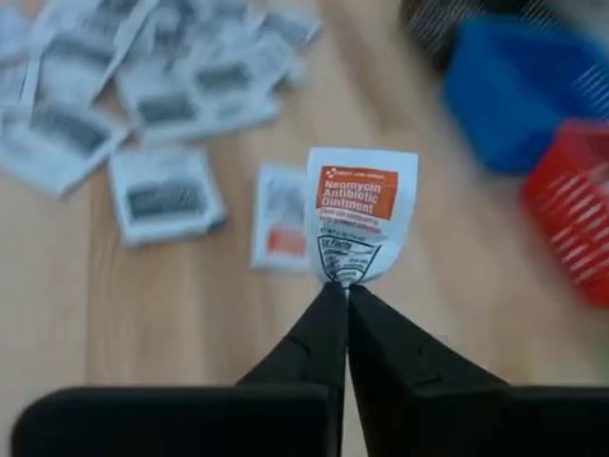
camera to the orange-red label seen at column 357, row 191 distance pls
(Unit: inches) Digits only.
4.3
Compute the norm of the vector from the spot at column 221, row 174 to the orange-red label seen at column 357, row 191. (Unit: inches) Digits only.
5.3
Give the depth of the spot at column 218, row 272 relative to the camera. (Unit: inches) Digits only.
7.7
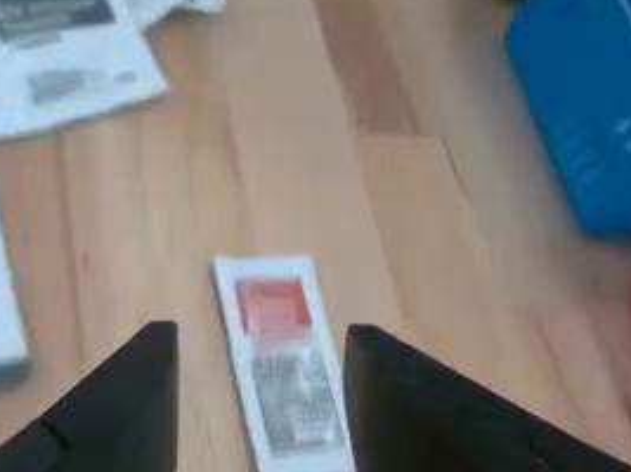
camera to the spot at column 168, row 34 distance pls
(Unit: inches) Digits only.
9.5
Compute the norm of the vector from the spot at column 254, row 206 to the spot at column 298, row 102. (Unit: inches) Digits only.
1.8
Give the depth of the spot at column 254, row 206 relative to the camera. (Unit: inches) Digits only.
9.0
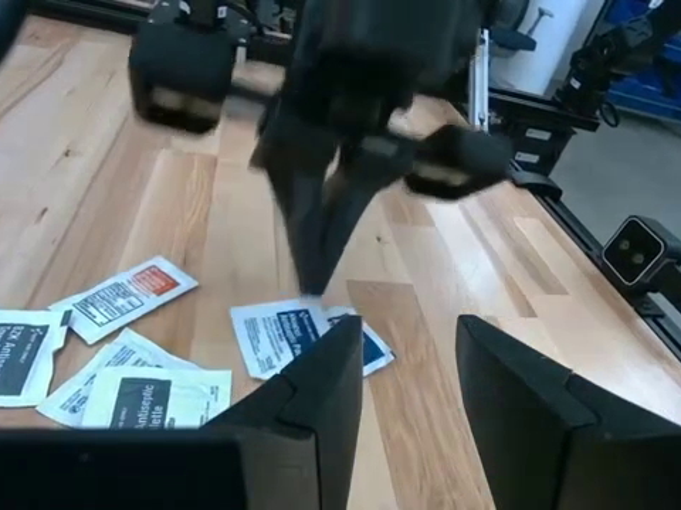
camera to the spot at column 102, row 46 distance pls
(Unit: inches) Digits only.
21.0
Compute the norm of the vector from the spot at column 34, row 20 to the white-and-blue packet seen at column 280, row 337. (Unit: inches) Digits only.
21.0
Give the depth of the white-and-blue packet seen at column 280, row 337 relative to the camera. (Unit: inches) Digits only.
9.6
